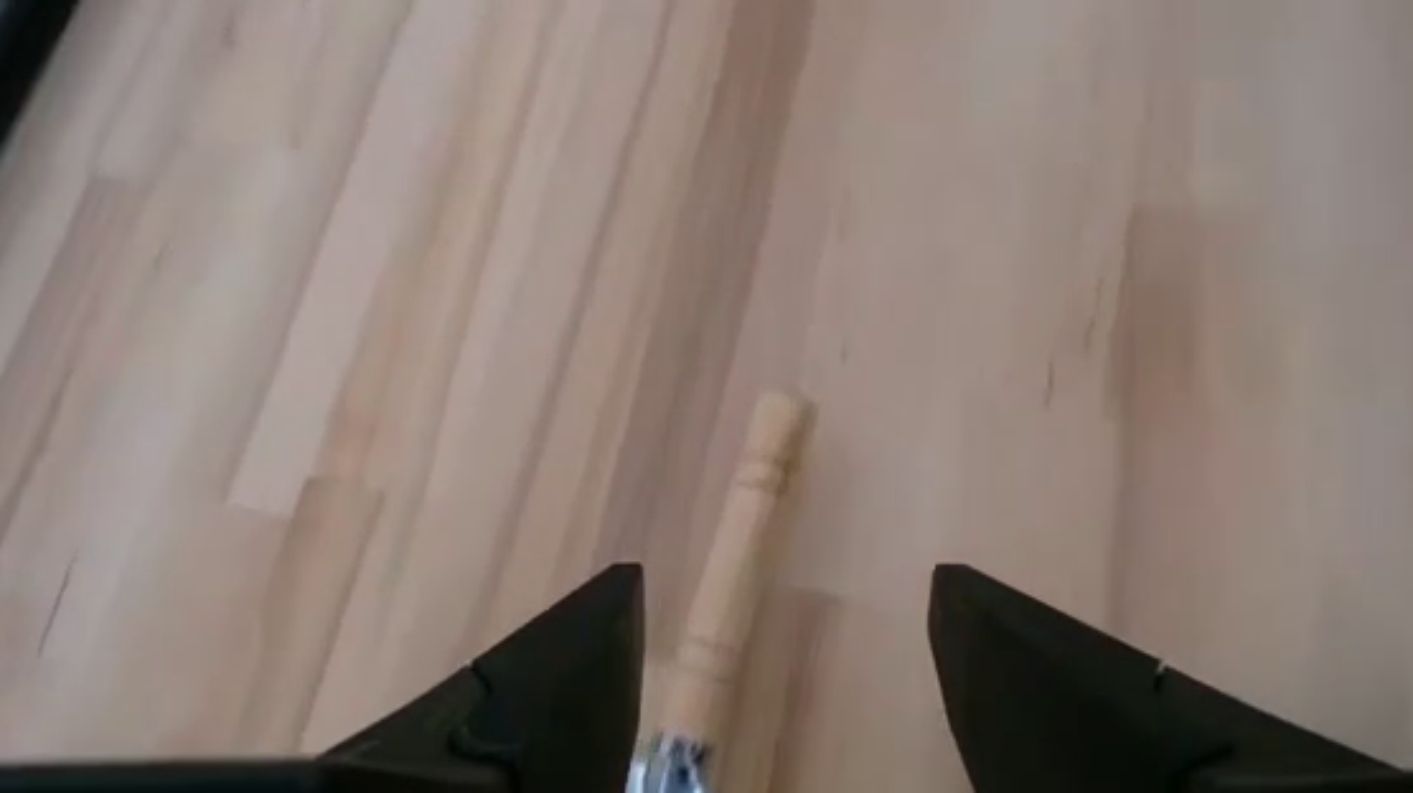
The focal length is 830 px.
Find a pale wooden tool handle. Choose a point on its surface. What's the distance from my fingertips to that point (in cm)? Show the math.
Where the fingertips would meet: pixel (794, 608), depth ≈ 11.0 cm
Pale wooden tool handle: pixel (707, 659), depth ≈ 21.4 cm
Ahead = object depth − fingertip depth = 21.4 − 11.0 = 10.4 cm
Right of the fingertips ≈ -1.3 cm
Down from the fingertips ≈ 3.1 cm
Straight-line distance = √(ahead² + right² + down²) = √(10.4² + (-1.3)² + 3.1²) = 10.9 cm
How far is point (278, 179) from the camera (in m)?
0.280
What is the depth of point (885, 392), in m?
0.241
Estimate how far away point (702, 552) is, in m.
0.230
